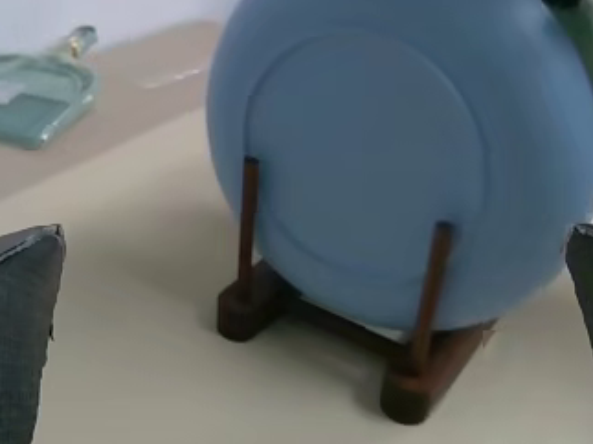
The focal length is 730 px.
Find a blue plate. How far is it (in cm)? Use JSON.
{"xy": [404, 90], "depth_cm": 28.9}
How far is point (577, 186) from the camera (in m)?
0.280
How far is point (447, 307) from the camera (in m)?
0.322
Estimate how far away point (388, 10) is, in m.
0.285
